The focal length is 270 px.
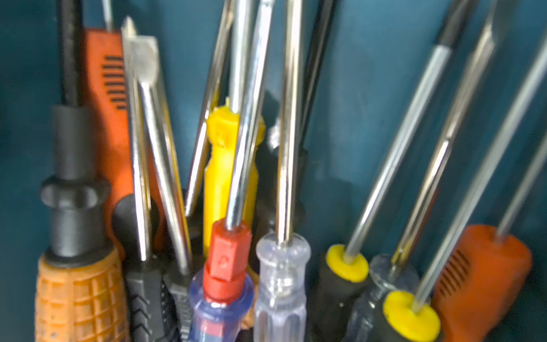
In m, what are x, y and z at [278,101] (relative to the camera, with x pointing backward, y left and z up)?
(-0.083, -0.001, 0.019)

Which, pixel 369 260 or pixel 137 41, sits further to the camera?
pixel 369 260

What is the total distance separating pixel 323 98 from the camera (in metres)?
0.086

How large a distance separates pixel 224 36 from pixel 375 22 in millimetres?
42

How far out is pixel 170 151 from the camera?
0.084 m

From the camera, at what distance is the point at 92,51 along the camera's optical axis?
2.91 inches

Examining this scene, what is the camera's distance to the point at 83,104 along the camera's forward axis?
0.074m

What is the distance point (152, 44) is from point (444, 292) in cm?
11.1

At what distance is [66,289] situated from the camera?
3.02 inches

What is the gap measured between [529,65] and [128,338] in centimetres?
13.9

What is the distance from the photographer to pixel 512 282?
7.6cm

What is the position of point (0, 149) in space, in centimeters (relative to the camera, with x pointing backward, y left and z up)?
(-7.8, 7.8, 0.5)

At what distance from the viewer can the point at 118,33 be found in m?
0.077

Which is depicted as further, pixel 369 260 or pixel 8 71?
pixel 369 260

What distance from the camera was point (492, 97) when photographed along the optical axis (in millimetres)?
72

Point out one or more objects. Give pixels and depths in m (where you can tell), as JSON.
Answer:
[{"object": "clear-handled screwdriver", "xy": [278, 306]}, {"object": "yellow collar", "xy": [345, 268], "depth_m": 0.092}, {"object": "red collar", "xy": [226, 264], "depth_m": 0.079}]

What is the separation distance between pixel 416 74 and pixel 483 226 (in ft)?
0.158
